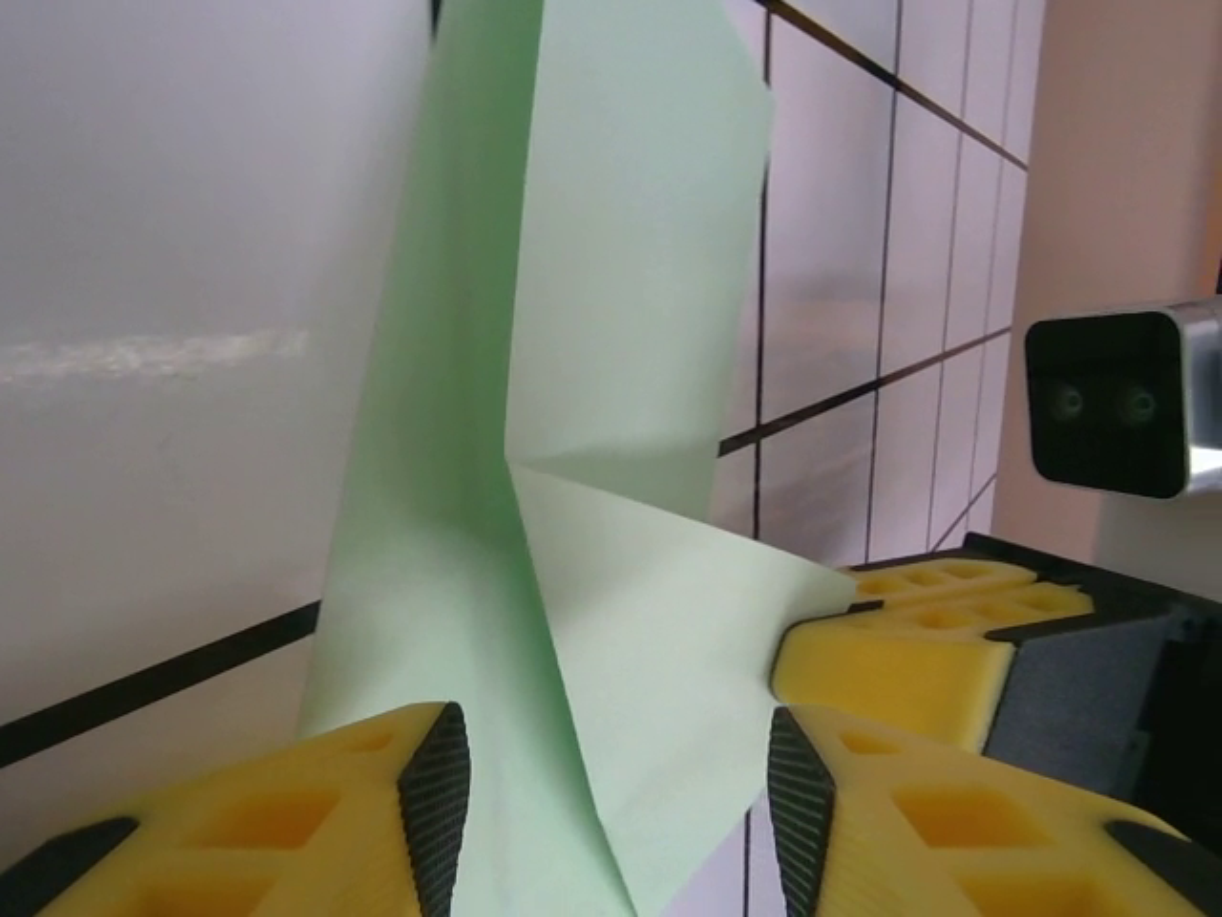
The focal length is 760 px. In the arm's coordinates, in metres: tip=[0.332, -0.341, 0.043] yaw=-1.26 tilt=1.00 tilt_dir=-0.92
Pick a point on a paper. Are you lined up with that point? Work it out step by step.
Paper: at (531, 574)
Going straight down, the gripper lands at: (434, 671)
Error right in the image ≈ 0.021 m
Error up in the image ≈ 0.010 m
Image right, in the arm's axes = (cos(yaw), sin(yaw)) = (cos(-1.26), sin(-1.26)) = (0.306, -0.952)
Image up, in the arm's axes = (-sin(yaw), cos(yaw)) = (0.952, 0.306)
Move = error right × image right + error up × image up = 0.021 × (0.306, -0.952) + 0.010 × (0.952, 0.306) = (0.016, -0.017) m
Goal = tip + move = (0.332, -0.341) + (0.016, -0.017) = (0.348, -0.358) m
Length of the move = √(0.016² + (-0.017)²) = 0.023 m
Lined up (within 0.02 m)? 0.023 ≥ 0.02, so no
